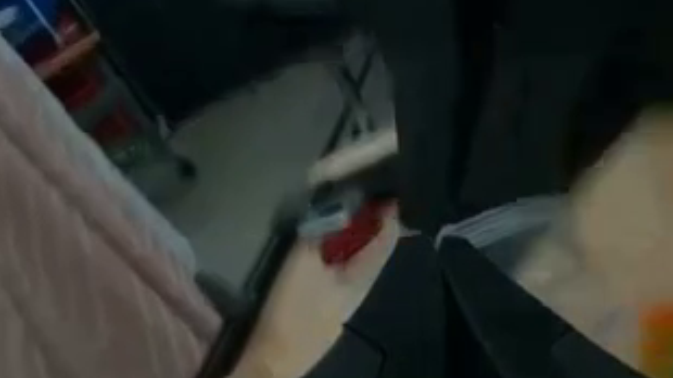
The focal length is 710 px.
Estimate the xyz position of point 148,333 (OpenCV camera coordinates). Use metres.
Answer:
(-0.340, 0.262, 1.322)

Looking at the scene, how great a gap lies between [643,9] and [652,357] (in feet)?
0.856

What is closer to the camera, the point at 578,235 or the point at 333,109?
the point at 578,235

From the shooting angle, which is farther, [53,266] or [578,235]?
[53,266]

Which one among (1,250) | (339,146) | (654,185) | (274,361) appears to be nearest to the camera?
(654,185)

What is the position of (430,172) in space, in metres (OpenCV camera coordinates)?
(0.018, -0.003, 0.129)

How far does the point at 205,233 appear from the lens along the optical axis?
3264 mm

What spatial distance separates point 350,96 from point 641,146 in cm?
277.4

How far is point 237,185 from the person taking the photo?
3566 millimetres

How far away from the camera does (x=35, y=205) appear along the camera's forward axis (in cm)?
124.8

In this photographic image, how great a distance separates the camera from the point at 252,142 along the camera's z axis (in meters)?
4.099

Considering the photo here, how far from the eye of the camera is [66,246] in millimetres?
1265

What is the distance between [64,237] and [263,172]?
7.407 ft

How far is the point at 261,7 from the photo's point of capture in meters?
0.194

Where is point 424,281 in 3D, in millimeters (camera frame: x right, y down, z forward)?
(11, 11, 88)

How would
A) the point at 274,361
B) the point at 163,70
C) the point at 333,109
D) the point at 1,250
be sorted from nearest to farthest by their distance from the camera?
the point at 274,361, the point at 1,250, the point at 333,109, the point at 163,70

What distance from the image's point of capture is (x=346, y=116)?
3517 millimetres

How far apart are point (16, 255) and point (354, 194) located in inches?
31.51

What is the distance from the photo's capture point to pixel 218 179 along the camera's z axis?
12.621 feet

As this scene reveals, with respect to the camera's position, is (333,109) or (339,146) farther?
(333,109)

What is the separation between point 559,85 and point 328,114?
11.831 feet

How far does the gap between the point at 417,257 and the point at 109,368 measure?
1.290m

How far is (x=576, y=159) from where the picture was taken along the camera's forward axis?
0.425ft
